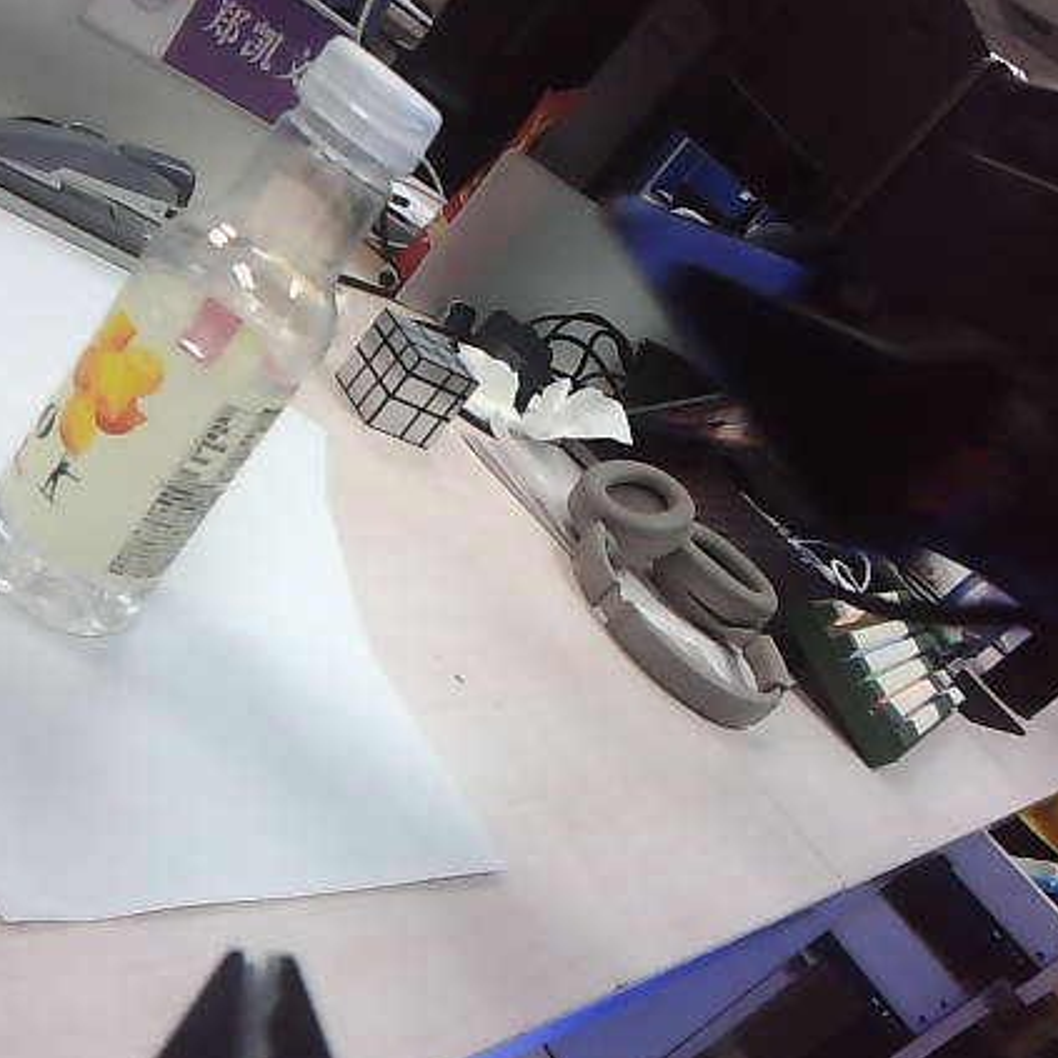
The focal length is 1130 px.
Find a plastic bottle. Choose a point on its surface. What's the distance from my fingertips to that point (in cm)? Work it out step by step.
Where the fingertips would meet: pixel (258, 972), depth ~ 9.5 cm
Plastic bottle: pixel (206, 341), depth ~ 31.9 cm
Forward = object depth - fingertip depth = 31.9 - 9.5 = 22.4 cm
Right of the fingertips ~ -3.7 cm
Down from the fingertips ~ -8.8 cm
Total distance = sqrt(forward**2 + right**2 + down**2) = sqrt(22.4**2 + (-3.7)**2 + (-8.8)**2) = 24.3 cm
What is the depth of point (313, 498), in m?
0.59
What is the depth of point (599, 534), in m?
0.76
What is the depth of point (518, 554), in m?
0.72
